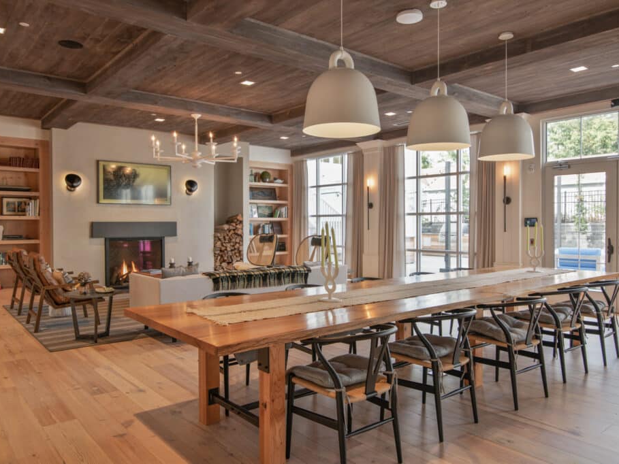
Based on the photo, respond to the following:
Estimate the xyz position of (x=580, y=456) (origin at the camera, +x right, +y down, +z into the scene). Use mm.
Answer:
(1398, 1161, 2548)

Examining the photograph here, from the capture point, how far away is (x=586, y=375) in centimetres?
391

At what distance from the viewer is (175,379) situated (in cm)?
388

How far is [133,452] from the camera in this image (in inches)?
104

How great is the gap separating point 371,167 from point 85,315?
570 cm

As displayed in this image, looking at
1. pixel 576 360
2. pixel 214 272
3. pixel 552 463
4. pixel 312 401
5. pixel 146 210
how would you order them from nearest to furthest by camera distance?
1. pixel 552 463
2. pixel 312 401
3. pixel 576 360
4. pixel 214 272
5. pixel 146 210

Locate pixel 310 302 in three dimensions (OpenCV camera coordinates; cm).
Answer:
(1, 45, 313)

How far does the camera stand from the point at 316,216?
11.1 meters

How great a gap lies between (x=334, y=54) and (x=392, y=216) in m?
6.43

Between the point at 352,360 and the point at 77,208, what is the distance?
6.97m

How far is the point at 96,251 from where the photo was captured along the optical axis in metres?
8.43

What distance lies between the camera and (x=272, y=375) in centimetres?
238

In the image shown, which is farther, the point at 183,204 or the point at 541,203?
the point at 183,204

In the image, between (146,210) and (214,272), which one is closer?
(214,272)

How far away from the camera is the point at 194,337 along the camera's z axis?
88.1 inches

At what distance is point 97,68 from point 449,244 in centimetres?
607

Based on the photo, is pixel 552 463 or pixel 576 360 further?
pixel 576 360

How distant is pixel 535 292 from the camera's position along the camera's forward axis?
147 inches

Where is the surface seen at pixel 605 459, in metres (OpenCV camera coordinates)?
(1.51, 1.16, 2.52)

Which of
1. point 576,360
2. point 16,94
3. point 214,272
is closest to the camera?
point 576,360

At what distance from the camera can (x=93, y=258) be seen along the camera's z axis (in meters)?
8.40

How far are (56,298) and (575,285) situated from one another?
5229mm

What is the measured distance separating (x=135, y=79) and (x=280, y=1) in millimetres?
2350
